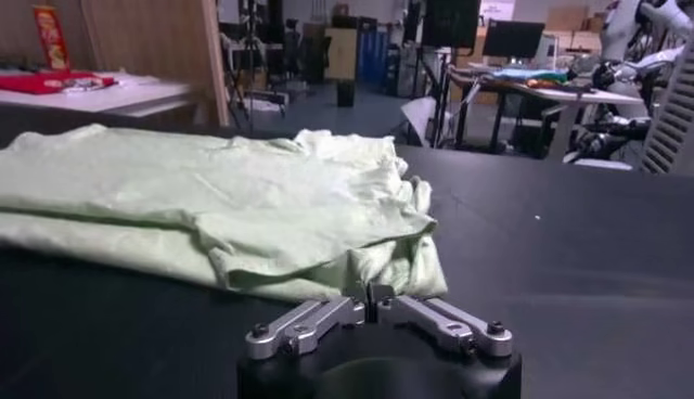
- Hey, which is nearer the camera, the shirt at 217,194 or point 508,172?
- the shirt at 217,194
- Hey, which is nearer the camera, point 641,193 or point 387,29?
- point 641,193
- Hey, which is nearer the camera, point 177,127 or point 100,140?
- point 100,140
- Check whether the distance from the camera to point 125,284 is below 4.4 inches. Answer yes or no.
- no
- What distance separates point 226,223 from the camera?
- 11 inches
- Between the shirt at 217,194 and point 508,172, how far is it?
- 15 inches
